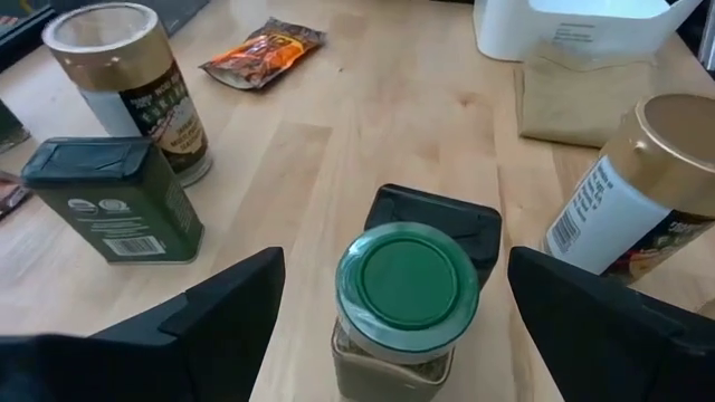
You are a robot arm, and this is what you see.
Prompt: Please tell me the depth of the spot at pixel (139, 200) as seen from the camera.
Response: 18.5cm

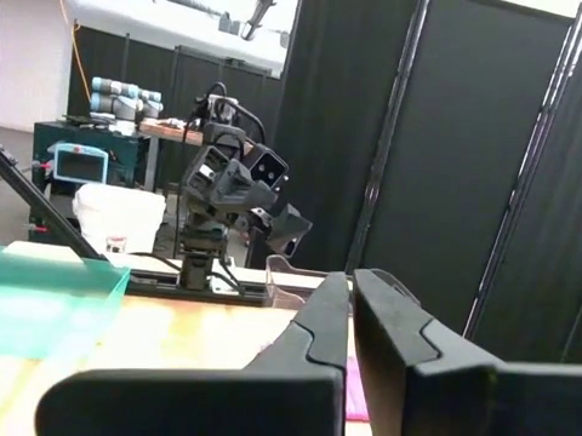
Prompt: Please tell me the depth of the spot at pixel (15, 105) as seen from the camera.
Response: 452.3cm

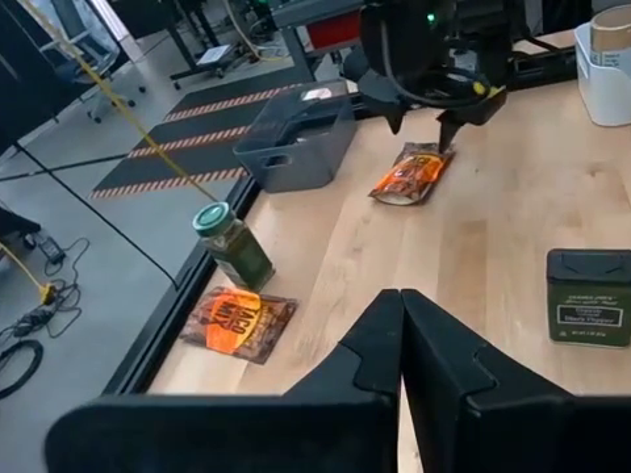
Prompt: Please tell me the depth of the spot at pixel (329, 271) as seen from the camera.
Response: 50.0cm

